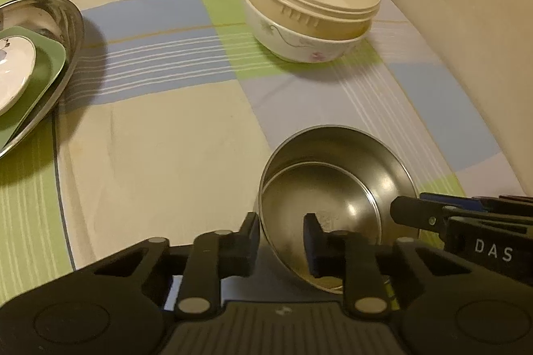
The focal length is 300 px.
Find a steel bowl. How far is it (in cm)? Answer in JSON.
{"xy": [331, 196], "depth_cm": 21.8}
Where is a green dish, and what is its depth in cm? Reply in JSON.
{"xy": [47, 70], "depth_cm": 21.0}
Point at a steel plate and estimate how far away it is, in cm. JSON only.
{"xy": [73, 24], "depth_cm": 21.4}
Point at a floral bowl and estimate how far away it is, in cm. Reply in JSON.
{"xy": [302, 47], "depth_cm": 23.3}
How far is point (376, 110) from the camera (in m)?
0.290
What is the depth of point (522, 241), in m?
0.098
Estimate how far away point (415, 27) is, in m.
0.396
